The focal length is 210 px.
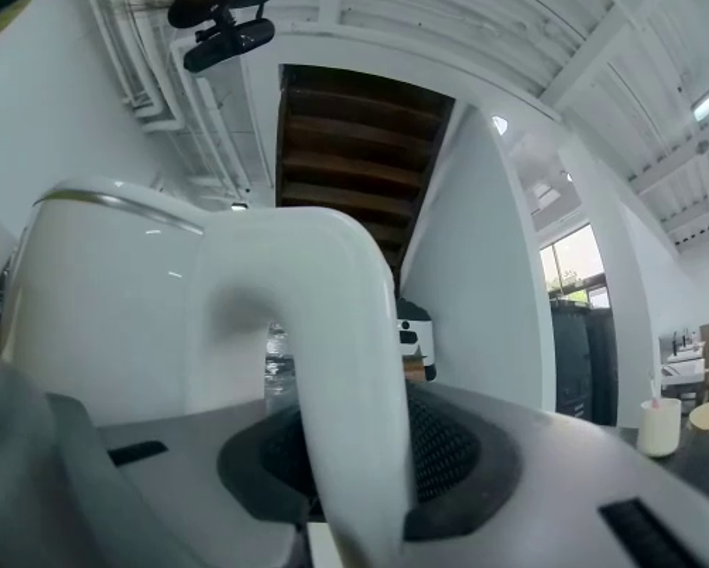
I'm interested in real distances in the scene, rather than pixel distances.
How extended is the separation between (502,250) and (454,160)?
1022 millimetres

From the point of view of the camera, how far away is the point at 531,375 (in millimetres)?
663

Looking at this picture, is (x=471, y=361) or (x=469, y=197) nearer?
(x=471, y=361)

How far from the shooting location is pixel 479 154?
1152 mm

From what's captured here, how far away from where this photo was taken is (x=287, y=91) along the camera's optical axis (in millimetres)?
1237

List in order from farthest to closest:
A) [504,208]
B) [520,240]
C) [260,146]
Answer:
1. [260,146]
2. [504,208]
3. [520,240]

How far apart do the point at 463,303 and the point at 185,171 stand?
3236 millimetres

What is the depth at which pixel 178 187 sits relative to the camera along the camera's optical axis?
6.615 ft

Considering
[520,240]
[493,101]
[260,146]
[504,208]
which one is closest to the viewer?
[520,240]

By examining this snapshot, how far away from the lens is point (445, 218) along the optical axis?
1.589 meters

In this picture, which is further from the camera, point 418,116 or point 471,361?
point 418,116

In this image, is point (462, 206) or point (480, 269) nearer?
point (480, 269)

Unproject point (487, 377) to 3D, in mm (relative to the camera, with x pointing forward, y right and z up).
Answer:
(907, 665, -477)

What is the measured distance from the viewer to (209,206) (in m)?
2.630

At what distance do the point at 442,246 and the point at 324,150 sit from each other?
50.28 inches

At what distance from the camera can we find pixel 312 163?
1632 mm

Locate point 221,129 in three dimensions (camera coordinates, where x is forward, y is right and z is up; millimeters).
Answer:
(1502, -1212, 1370)

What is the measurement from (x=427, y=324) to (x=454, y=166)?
128.3 centimetres

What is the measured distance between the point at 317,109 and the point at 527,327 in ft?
6.508

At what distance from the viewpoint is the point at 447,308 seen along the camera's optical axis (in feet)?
4.656

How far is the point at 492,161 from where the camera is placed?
1022 millimetres

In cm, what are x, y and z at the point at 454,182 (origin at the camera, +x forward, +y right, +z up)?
(148.3, 77.6, 80.0)

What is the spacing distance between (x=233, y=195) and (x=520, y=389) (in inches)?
127.51
